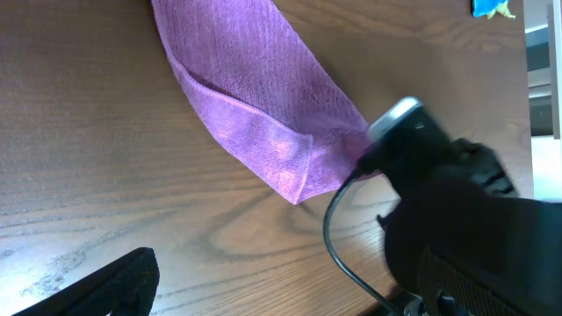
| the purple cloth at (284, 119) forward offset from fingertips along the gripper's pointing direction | 21.8 centimetres. |
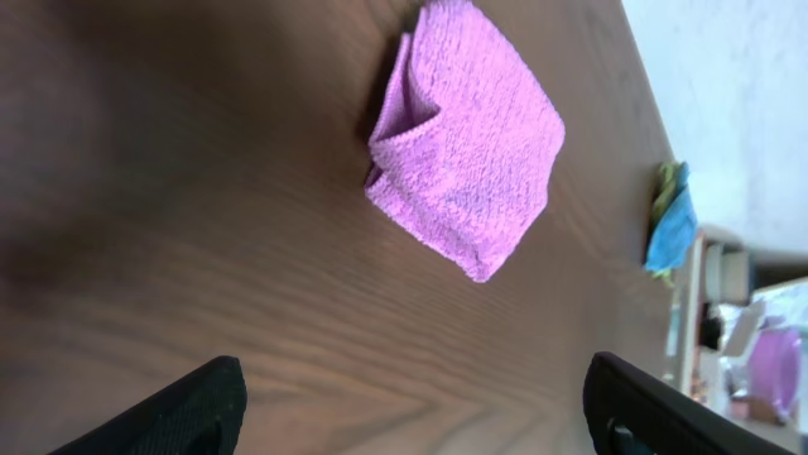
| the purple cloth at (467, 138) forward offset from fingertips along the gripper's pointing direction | 15.4 centimetres. |
